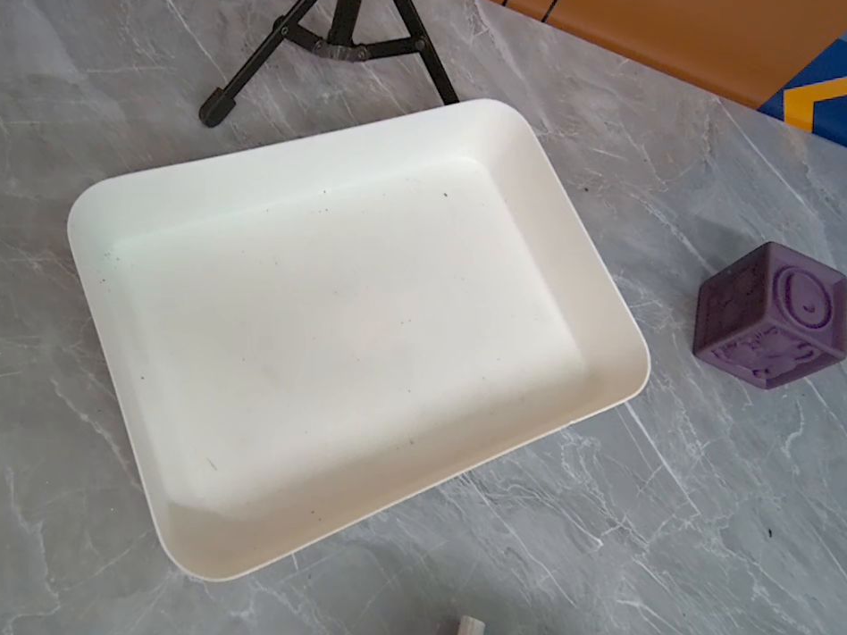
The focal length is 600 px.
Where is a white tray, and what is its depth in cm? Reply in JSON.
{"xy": [364, 317], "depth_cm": 34.4}
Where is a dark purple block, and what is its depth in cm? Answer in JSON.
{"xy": [775, 306], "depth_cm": 34.7}
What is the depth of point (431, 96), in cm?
41.4
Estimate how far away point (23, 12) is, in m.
0.365
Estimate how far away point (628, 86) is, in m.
0.460
